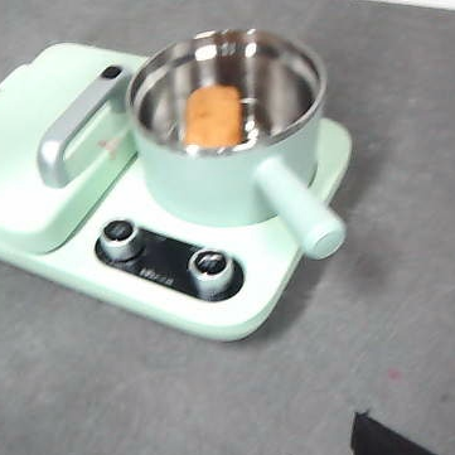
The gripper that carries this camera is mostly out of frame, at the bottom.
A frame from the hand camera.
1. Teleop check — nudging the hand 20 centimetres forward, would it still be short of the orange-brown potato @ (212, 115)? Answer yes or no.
yes
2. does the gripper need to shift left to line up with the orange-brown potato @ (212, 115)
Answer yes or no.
no
